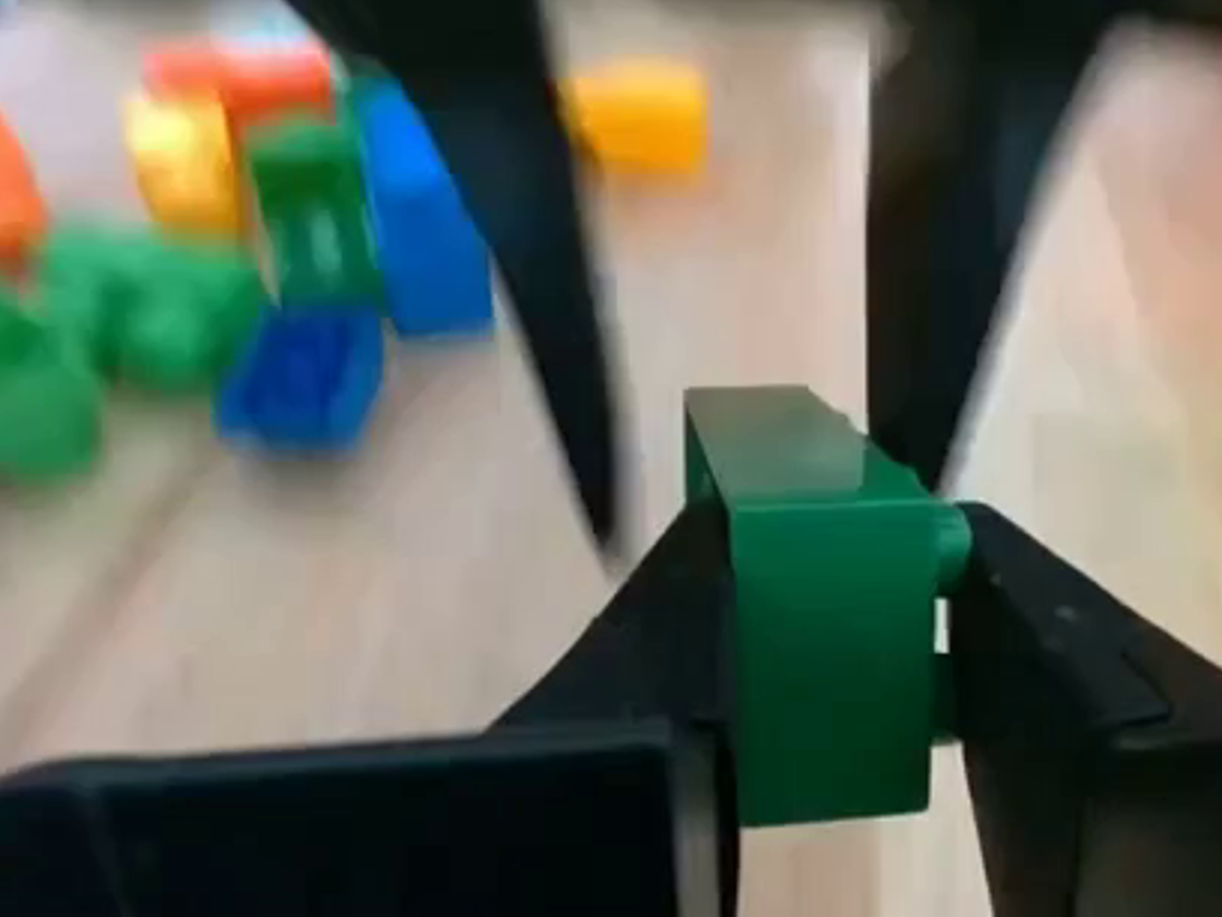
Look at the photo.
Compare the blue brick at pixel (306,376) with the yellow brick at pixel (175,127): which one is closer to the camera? the blue brick
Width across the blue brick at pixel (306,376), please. 3.9 centimetres
